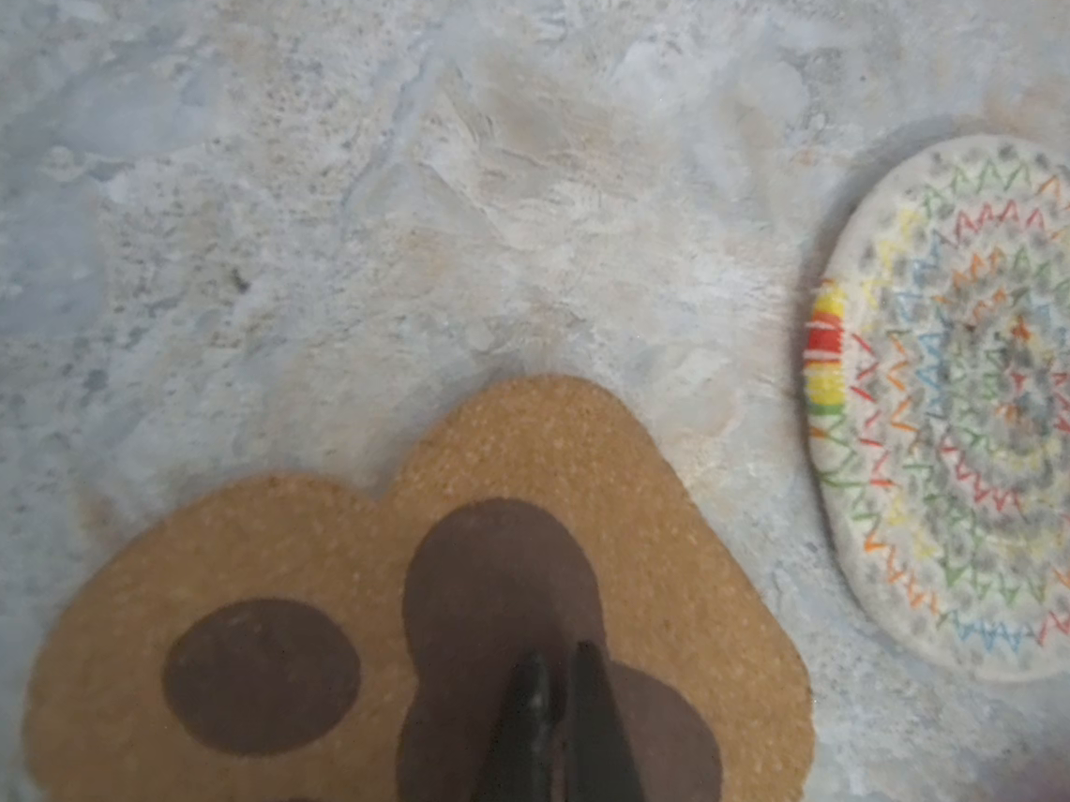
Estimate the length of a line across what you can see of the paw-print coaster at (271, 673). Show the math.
Physical size ≈ 10.7 cm
Edge pixels: (57, 623), (776, 623)
Apparent size = 776 - 57 = 719 px
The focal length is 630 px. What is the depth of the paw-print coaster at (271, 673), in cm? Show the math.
Depth = focal length * physical size / apparent size = 630 * 10.7 / 719 = 9.4 cm
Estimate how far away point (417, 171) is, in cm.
10.1
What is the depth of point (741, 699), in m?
0.106
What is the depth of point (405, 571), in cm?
9.2
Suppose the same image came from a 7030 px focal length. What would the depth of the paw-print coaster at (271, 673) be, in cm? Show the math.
Depth = focal length * physical size / apparent size = 7030 * 10.7 / 719 = 104.6 cm
